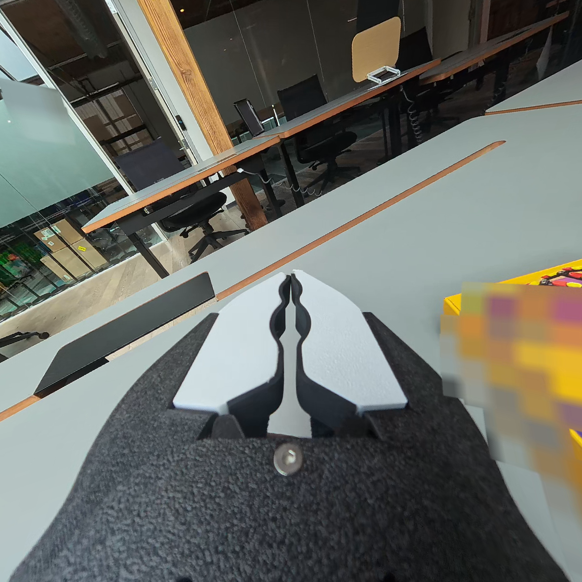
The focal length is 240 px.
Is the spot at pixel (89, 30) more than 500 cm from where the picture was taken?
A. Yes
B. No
B
